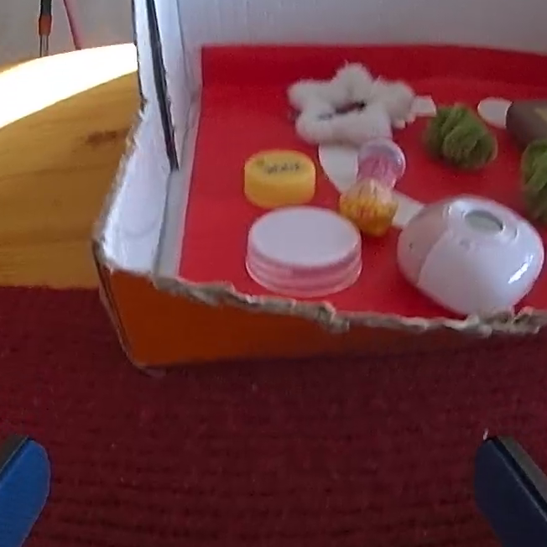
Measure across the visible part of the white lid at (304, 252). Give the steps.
Real size ≈ 3.8 cm
Edge pixels: (247, 252), (361, 252)
Size in the image = 361 − 247 = 114 px
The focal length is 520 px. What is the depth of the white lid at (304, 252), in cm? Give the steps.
Depth = focal length × real size / size in the image = 520 × 3.8 / 114 = 17.3 cm
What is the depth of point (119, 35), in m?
1.169
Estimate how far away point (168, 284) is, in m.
0.123
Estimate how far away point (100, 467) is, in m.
0.135
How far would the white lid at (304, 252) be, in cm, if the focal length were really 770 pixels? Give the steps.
Depth = focal length × real size / size in the image = 770 × 3.8 / 114 = 25.7 cm
